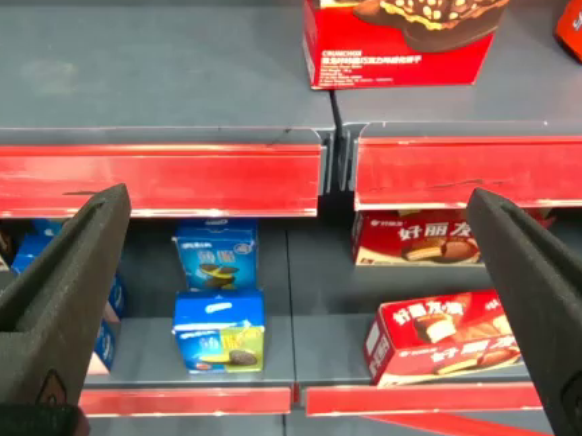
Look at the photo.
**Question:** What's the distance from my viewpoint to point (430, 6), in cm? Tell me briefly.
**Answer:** Point (430, 6) sits about 22 centimetres away.

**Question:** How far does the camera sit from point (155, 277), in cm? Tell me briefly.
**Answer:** 63 centimetres.

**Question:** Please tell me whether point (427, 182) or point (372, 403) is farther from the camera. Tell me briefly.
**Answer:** point (372, 403)

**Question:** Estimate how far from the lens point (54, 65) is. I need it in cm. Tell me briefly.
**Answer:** I'd estimate 27 centimetres.

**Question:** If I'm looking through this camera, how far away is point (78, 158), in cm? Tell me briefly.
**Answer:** About 23 centimetres from the camera.

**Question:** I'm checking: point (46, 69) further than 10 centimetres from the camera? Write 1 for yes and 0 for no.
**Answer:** 1

